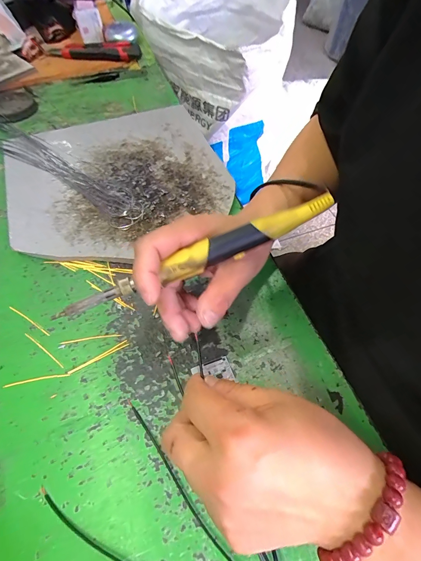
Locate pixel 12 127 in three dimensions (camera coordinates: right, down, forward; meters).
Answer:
(-0.292, -0.225, 0.439)

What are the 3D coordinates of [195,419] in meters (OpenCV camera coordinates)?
(-0.008, 0.077, 0.165)

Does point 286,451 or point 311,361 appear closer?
point 286,451

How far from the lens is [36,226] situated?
0.330 meters

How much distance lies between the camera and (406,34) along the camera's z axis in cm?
16.9

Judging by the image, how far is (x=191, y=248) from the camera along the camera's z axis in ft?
0.671

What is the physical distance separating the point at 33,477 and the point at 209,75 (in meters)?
0.605

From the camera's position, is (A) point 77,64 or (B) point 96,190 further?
(A) point 77,64

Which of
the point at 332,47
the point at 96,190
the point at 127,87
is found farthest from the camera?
the point at 332,47

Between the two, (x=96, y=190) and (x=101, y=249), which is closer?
(x=101, y=249)

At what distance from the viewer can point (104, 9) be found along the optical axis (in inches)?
23.54

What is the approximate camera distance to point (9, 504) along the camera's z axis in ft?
0.673

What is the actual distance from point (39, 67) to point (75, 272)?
1.554 feet

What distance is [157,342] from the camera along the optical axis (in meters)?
0.268

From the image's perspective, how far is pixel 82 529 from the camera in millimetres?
199

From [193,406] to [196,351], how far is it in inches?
3.77

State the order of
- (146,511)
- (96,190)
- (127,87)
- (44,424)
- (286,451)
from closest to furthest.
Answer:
(286,451) < (146,511) < (44,424) < (96,190) < (127,87)

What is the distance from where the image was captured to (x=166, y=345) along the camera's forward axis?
10.50 inches

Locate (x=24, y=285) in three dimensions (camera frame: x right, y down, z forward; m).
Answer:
(-0.188, 0.005, 0.301)

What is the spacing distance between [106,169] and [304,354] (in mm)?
315

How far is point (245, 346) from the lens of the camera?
0.266 metres

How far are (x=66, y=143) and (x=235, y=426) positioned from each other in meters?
0.420

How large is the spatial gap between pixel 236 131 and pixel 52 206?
18.35 inches
